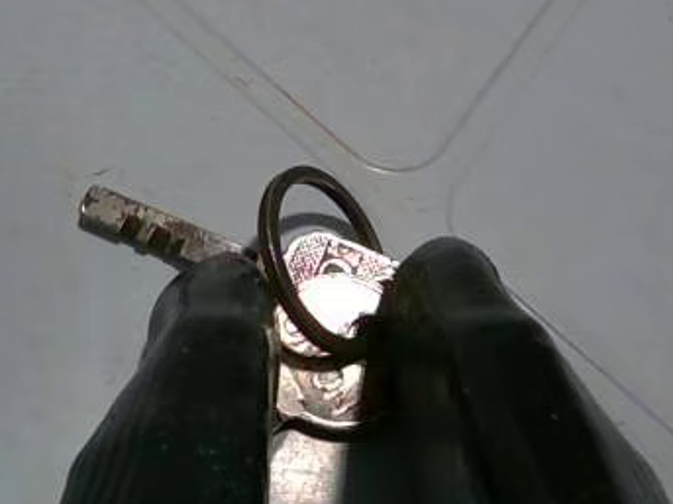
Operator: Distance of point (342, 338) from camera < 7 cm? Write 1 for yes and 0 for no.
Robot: 0
